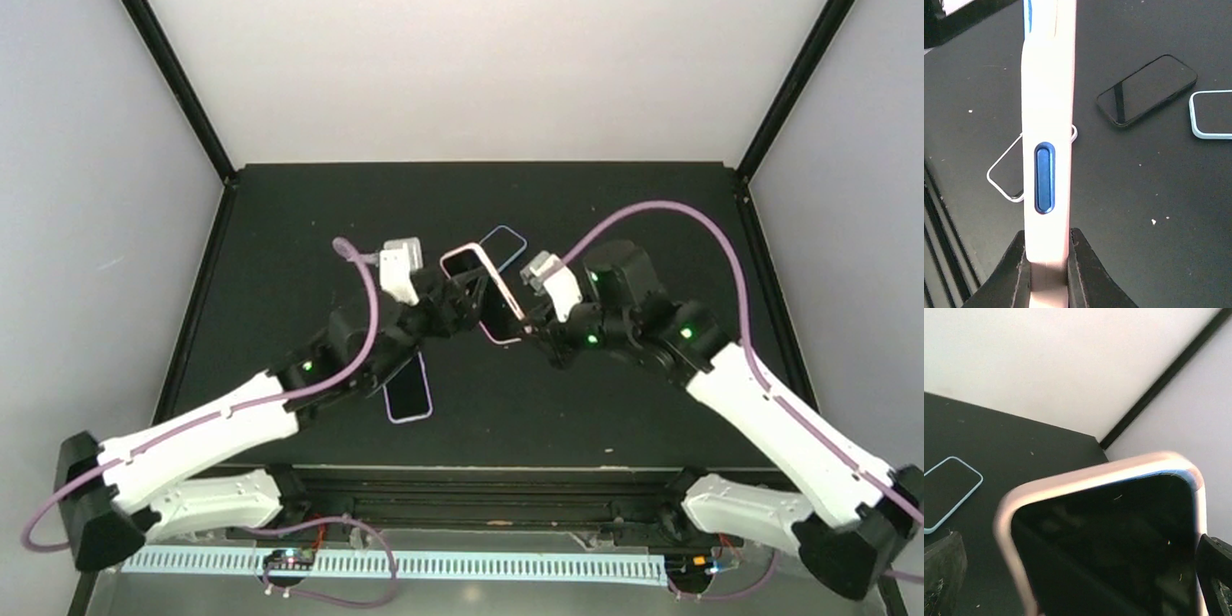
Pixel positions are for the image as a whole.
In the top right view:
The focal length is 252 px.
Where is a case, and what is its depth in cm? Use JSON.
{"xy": [1005, 195], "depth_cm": 37.4}
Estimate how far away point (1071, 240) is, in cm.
8.0
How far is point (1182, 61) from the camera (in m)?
0.412
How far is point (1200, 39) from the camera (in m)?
0.422
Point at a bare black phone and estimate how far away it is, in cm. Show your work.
Pixel: (1146, 90)
Edges: (1106, 116), (1186, 64)
Apparent size = √((1186 - 1106)² + (116 - 64)²) = 95 px
Real size ≈ 15.2 cm
Distance from the camera = focal length · real size / apparent size = 252 · 15.2 / 95 = 40.3 cm
